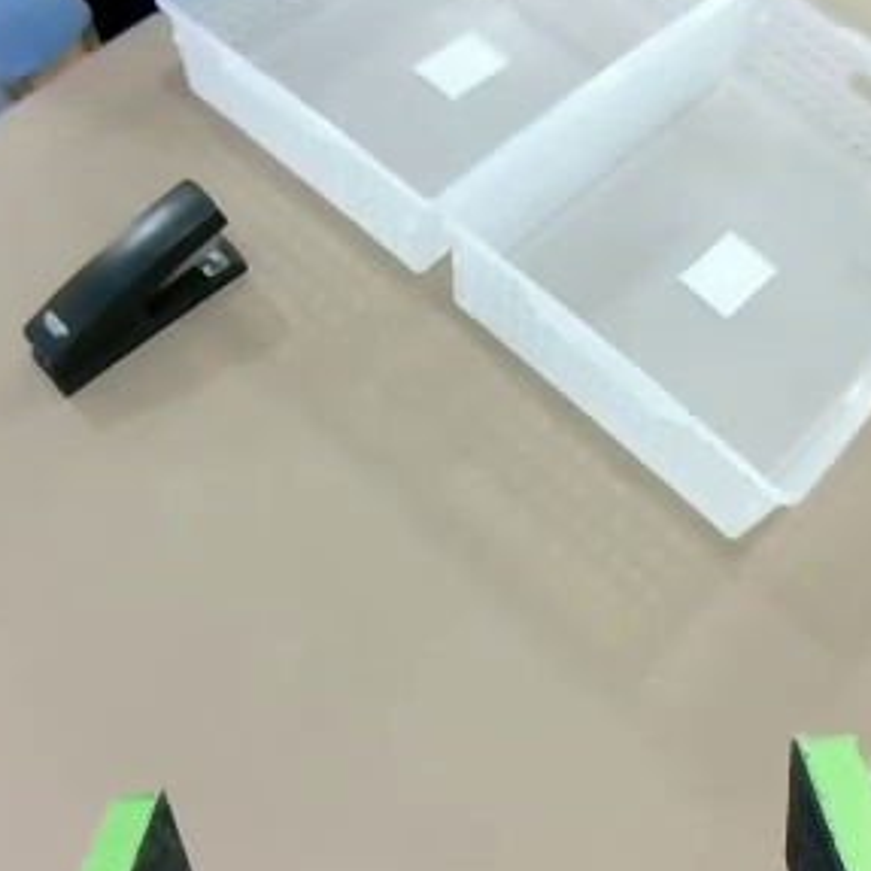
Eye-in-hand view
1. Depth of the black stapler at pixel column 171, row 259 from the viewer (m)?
0.521 m
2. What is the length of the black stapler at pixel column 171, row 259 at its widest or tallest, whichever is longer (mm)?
114 mm
